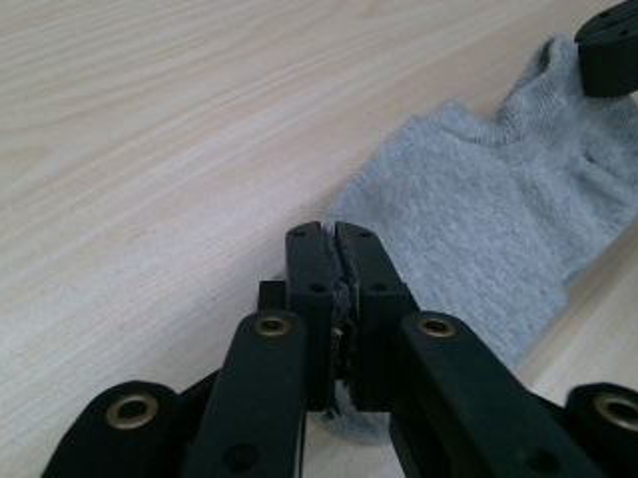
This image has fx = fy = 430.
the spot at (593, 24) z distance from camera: 16.7cm
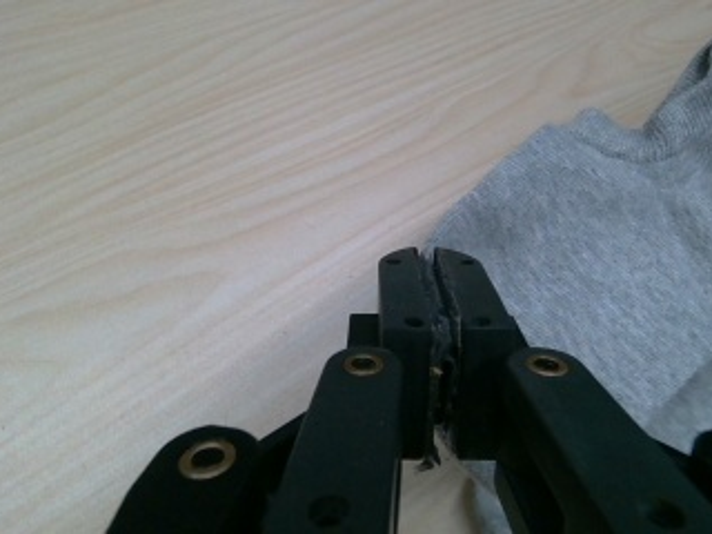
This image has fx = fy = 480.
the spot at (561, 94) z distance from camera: 24.9cm
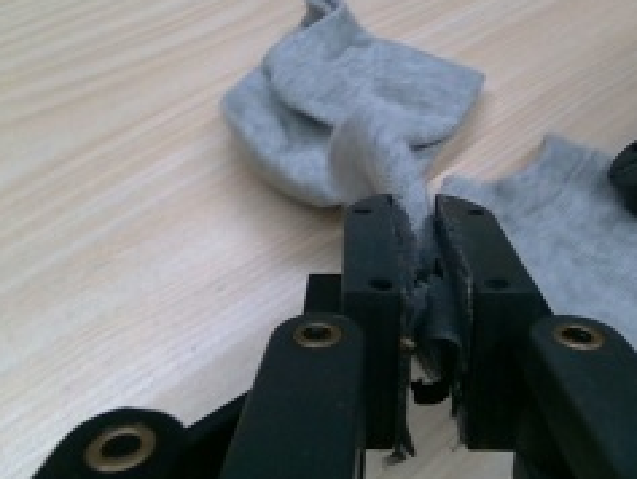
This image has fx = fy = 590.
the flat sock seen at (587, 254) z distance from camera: 17.7cm
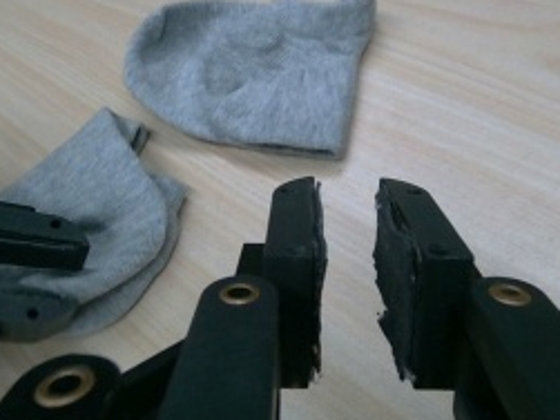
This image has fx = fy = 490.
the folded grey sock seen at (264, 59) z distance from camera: 19.6cm
